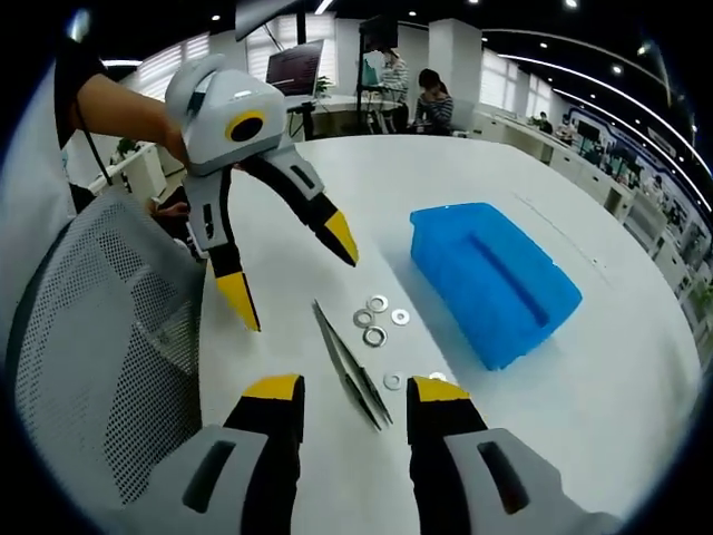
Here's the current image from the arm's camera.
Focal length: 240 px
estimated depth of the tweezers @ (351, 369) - 0.166 m
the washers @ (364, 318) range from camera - 0.199 m
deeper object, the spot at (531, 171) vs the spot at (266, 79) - The spot at (266, 79)
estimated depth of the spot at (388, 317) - 0.200 m
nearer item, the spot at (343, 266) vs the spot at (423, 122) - The spot at (343, 266)
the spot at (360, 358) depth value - 0.172 m
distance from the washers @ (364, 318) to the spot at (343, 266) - 0.065 m
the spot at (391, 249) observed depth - 0.263 m
